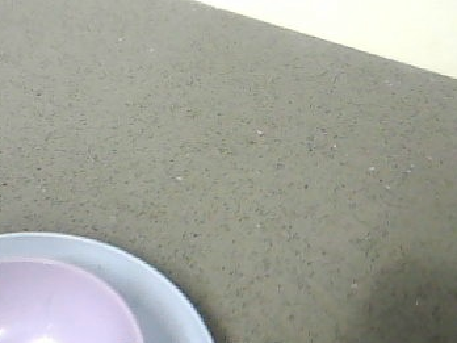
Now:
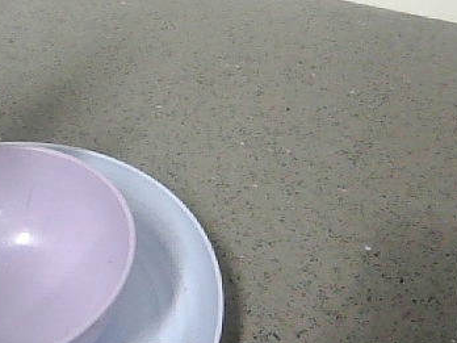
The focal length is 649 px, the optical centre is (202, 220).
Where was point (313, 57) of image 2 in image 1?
[336, 123]
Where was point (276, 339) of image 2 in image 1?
out of view
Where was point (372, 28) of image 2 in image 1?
[399, 90]
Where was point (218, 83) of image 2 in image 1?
[239, 152]
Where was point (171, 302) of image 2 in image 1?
out of view
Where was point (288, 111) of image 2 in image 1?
[306, 188]
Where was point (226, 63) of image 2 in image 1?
[249, 128]
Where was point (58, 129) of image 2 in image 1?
[80, 201]
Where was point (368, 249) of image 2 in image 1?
out of view
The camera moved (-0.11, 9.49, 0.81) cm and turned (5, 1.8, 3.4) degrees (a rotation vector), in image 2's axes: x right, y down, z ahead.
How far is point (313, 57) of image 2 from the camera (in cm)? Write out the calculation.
Match in image 1: (336, 123)
Lens distortion: small
Corrected for the turn = (336, 123) rotated by (-5, -1.8, -3.4) degrees = (309, 174)
Parallax in y = 174 - 57 = 117 px
Pixels from centre = 174 - 220 = -46 px
Depth = (focal length * move down - pixels from centre * move ahead) / parallax = (649 * 9.49 - (-46) * 0.81) / 117 = (6159.01 - (-37.26)) / 117 = 6196.27 / 117 = 53.0 cm
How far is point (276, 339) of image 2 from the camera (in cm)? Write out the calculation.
Match in image 1: out of view, so can't triangulate
Depth by eye: about 33.9 cm
